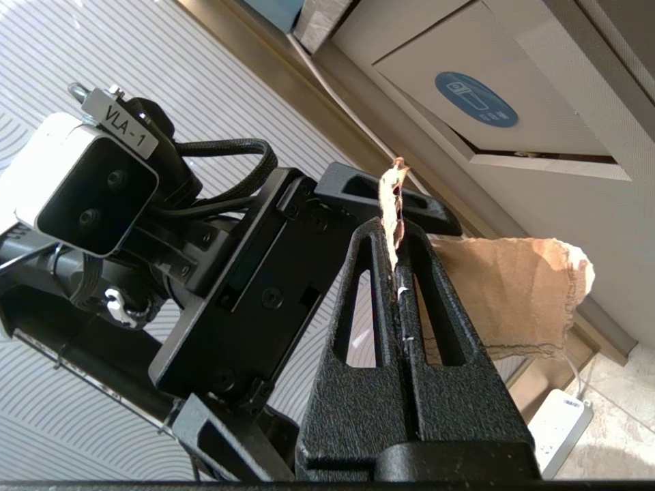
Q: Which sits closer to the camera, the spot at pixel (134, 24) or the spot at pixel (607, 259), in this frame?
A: The spot at pixel (607, 259).
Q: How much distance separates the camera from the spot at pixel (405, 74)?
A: 539 mm.
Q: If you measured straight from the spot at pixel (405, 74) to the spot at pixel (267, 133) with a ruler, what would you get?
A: 286 mm.
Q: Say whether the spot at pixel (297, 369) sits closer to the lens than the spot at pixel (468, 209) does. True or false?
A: False.
